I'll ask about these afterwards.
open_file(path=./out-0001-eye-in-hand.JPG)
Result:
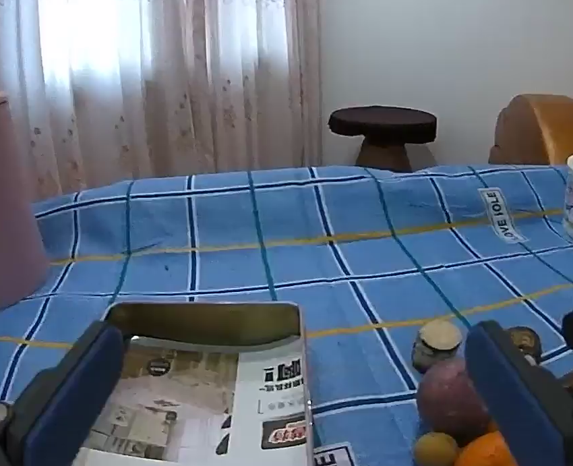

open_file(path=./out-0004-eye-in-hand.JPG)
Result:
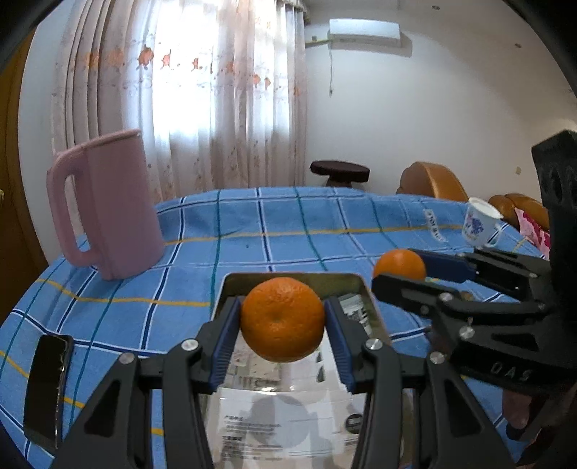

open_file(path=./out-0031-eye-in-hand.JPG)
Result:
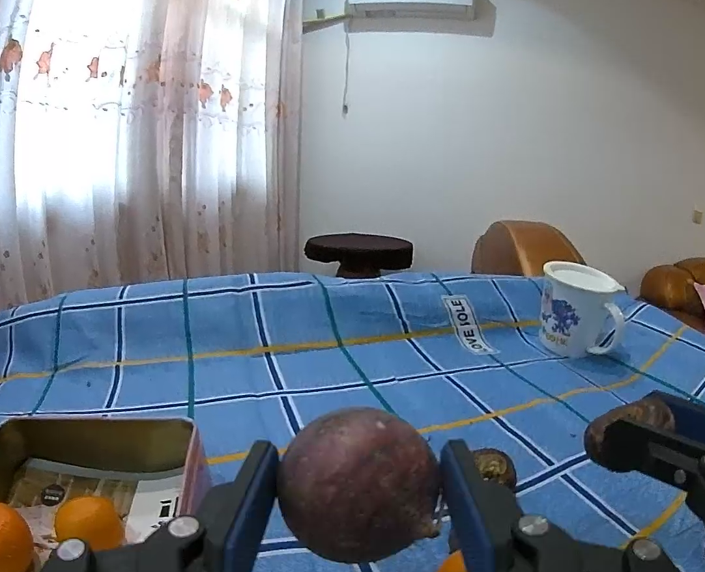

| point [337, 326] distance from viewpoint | 17 inches |
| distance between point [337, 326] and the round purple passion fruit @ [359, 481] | 13 inches |
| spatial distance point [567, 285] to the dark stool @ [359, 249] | 68 inches |
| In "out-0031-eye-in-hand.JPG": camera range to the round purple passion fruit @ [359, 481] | 4 inches |
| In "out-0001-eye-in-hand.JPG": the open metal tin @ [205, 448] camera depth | 9 inches |
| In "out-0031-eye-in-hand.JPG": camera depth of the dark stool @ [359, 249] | 83 inches |
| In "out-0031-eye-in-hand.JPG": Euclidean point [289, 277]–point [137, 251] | 43 inches |
